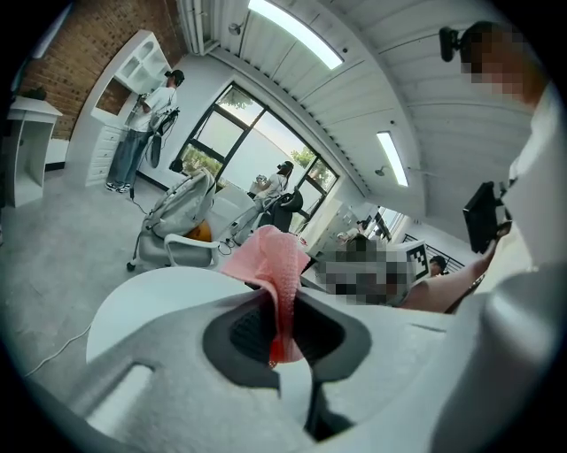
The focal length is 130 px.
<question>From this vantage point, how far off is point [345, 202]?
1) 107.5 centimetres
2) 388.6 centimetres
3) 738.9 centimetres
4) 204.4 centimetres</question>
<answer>2)</answer>
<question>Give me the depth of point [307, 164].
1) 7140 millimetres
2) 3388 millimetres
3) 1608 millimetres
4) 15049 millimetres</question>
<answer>2)</answer>
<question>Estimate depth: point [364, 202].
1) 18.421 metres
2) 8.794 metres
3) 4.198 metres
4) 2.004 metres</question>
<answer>3)</answer>
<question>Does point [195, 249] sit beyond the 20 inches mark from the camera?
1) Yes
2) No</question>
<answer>1)</answer>
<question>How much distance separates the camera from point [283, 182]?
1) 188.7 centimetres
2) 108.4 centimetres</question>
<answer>1)</answer>
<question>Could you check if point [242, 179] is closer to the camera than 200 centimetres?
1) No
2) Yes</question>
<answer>1)</answer>
